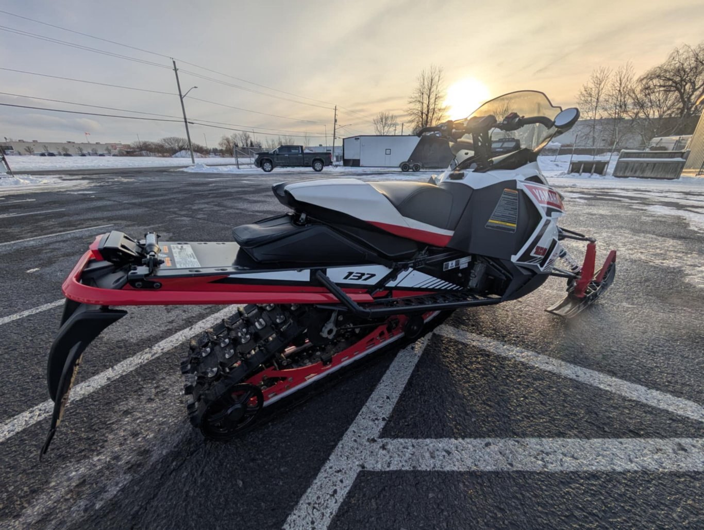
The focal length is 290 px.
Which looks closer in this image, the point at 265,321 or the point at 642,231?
the point at 265,321

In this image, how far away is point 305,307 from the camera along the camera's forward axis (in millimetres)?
1781

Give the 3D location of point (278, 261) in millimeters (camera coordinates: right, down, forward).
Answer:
(-432, -18, 1715)

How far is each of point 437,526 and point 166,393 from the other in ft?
6.03

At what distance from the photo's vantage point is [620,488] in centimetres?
148

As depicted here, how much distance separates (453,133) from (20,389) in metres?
3.91

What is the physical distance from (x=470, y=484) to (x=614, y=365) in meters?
1.76

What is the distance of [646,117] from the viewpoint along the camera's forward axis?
3116 centimetres

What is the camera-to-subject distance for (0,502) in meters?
1.38

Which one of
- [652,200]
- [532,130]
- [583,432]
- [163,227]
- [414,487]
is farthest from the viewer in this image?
[652,200]

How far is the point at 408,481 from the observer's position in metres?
1.51

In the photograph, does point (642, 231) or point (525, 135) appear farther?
point (642, 231)

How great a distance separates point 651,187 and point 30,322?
70.8 feet

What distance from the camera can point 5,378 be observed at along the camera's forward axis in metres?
2.13

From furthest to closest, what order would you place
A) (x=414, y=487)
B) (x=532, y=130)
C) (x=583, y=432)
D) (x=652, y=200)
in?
(x=652, y=200), (x=532, y=130), (x=583, y=432), (x=414, y=487)

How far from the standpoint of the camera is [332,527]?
1.32 metres

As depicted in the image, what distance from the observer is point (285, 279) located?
5.54 feet

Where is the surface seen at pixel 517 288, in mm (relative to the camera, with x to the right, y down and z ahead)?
(1400, 200, 2480)

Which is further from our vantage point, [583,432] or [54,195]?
[54,195]

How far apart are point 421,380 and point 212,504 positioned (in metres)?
1.45

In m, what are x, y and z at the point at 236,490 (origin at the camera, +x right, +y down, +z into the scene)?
(-0.57, 1.12, 1.46)

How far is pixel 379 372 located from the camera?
2.27 metres

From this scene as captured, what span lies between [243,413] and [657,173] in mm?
25864
